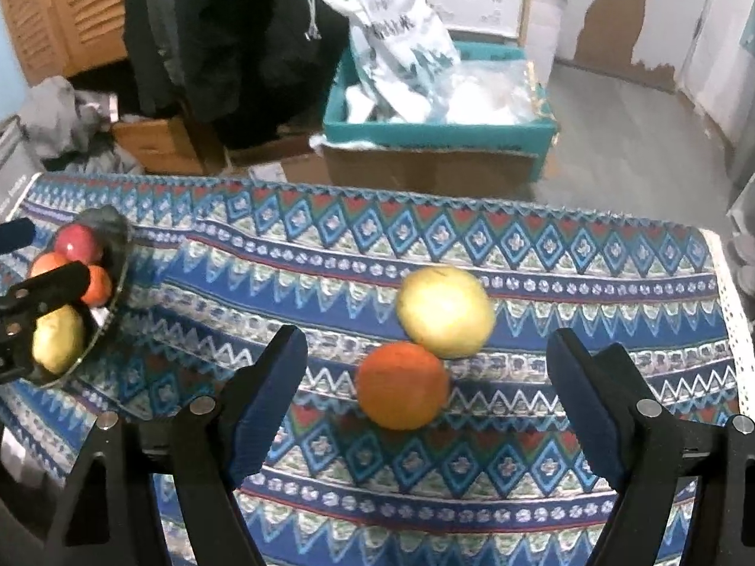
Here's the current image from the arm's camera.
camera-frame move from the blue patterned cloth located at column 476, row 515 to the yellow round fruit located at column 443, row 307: 2 centimeters left, 15 centimeters up and 5 centimeters forward
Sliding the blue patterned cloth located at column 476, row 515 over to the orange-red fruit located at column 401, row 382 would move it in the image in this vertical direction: up.
